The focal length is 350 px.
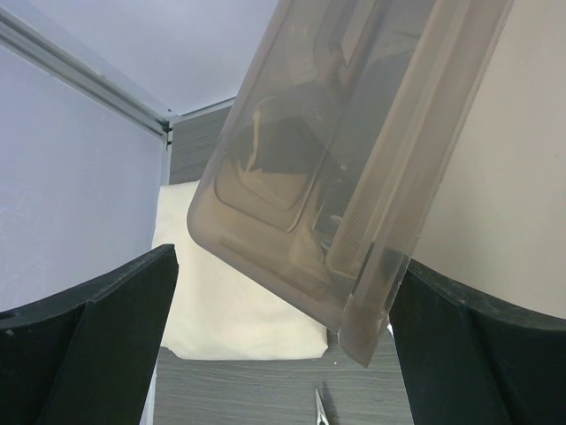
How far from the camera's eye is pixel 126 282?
0.10 metres

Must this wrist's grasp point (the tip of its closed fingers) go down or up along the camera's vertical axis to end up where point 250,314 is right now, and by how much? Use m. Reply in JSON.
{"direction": "down", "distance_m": 0.113}

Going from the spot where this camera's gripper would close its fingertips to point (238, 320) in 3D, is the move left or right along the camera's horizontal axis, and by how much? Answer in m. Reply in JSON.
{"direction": "left", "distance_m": 0.057}

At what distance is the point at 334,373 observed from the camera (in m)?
0.42

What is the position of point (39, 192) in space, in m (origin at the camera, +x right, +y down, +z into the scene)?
(-0.340, -0.030, 0.478)

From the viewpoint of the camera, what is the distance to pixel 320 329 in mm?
413

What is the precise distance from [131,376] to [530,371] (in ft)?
0.34

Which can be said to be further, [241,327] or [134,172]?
[134,172]

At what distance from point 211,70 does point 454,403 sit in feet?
1.89

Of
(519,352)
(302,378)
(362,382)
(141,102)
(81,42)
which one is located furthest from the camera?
(141,102)

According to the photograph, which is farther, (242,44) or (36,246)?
(242,44)

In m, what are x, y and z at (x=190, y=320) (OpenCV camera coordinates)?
(-0.127, 0.145, 0.475)

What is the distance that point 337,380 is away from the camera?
1.382ft

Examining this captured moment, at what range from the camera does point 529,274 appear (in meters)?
0.26

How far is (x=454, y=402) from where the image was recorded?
86mm

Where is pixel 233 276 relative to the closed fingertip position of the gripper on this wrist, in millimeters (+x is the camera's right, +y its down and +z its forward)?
(-66, 67, 320)

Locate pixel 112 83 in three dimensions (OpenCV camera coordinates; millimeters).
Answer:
(-289, -221, 583)

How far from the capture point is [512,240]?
0.28m

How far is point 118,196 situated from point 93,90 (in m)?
0.18

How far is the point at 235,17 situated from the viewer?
0.47 m

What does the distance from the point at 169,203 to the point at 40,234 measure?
0.17m

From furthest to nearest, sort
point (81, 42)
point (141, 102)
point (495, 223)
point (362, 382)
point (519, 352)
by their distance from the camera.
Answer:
point (141, 102)
point (81, 42)
point (362, 382)
point (495, 223)
point (519, 352)

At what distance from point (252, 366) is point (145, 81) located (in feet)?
1.59

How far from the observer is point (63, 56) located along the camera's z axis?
512mm

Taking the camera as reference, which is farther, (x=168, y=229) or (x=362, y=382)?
(x=168, y=229)

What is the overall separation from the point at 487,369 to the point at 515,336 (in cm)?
1.3

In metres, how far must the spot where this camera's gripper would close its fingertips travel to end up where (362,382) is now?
0.33
